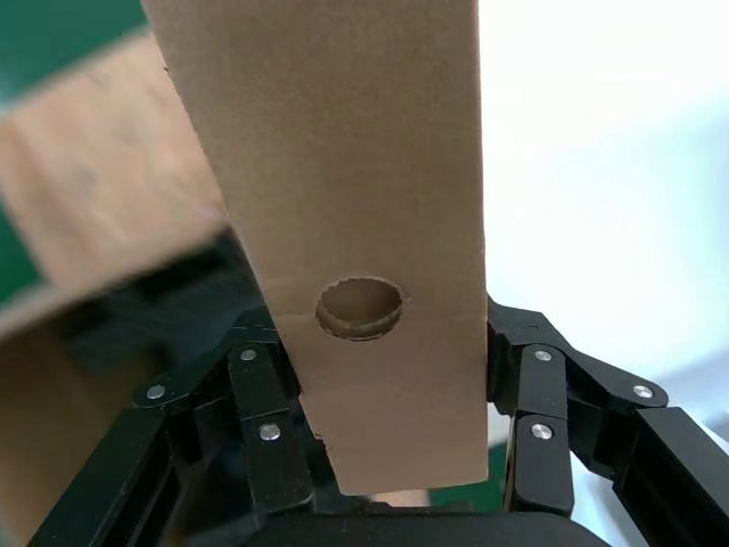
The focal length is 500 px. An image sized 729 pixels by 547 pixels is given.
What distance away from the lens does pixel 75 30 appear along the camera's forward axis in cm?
53.3

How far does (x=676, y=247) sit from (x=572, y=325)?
0.137m

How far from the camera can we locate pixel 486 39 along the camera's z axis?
1.615ft

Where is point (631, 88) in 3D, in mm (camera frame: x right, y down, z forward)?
(268, -186, 504)

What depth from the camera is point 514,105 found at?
0.506 meters

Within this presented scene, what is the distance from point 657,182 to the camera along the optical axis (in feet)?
1.732

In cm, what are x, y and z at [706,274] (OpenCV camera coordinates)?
(37.7, 0.1, 55.2)

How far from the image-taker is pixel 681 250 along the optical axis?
54.5 centimetres

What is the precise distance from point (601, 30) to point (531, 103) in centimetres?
9.3

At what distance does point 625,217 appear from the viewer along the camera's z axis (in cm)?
53.6

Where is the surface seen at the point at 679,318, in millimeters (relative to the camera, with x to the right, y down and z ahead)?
(355, 51, 564)

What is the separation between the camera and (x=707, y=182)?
20.79 inches

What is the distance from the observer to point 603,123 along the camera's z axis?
51.1 cm

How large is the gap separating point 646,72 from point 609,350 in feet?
0.976

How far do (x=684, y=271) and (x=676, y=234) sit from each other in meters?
0.045

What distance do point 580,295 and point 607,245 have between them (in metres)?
0.061

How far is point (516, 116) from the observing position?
50.9cm

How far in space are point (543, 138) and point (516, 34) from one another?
0.343 ft
